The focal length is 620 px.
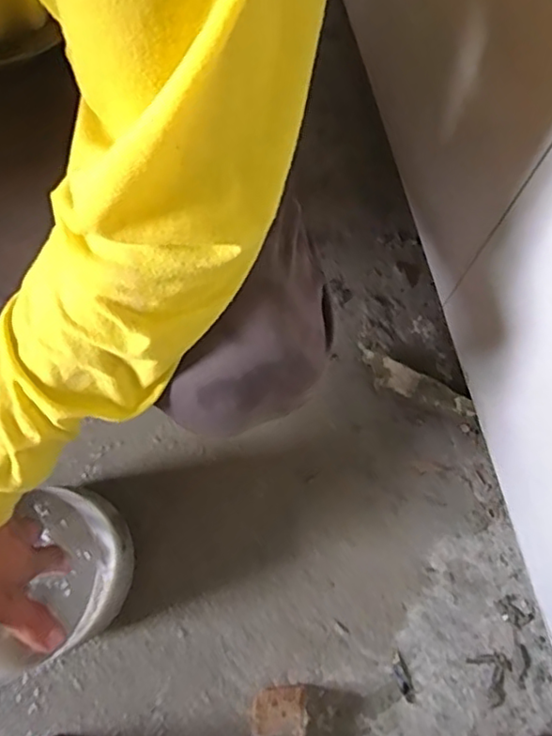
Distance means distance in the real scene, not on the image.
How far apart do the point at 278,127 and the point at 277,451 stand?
44.8 cm

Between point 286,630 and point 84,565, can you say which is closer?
point 84,565

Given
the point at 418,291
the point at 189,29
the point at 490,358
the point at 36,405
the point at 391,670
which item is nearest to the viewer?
the point at 189,29

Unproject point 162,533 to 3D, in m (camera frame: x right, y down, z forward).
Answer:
(-0.116, 0.169, 0.657)

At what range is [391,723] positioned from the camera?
602 millimetres

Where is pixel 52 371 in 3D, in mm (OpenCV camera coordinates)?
(-117, 1, 331)

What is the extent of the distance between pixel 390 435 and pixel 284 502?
131 mm

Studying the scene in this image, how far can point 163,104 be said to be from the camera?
0.673 feet

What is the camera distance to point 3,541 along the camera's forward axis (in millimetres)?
395

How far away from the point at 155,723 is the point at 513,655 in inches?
13.55

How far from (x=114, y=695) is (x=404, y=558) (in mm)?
306

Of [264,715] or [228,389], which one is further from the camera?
[264,715]

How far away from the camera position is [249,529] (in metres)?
0.650

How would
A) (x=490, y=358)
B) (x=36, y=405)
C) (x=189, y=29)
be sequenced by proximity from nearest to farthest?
(x=189, y=29) → (x=36, y=405) → (x=490, y=358)

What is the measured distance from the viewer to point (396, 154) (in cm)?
68.0

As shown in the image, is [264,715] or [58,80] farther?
[264,715]

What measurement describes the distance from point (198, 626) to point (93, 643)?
0.102 m

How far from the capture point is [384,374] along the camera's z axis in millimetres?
657

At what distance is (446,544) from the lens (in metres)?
0.637

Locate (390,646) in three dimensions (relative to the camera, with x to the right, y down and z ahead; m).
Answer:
(0.111, 0.268, 0.618)

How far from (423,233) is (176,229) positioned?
450 millimetres

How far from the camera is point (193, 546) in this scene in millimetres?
649

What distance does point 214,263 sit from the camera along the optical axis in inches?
11.61
